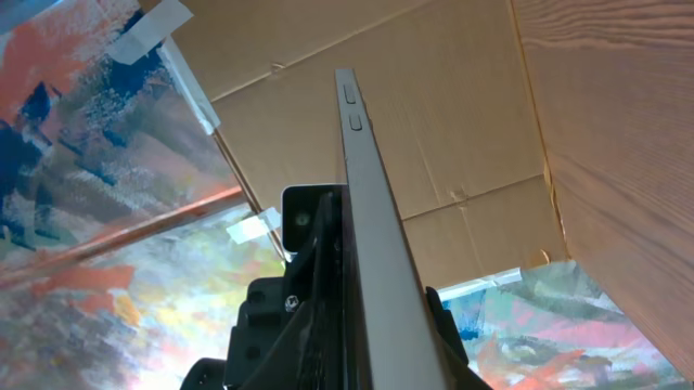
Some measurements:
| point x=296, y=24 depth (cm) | 61.9 |
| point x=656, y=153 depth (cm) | 35.6 |
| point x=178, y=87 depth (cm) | 68.4 |
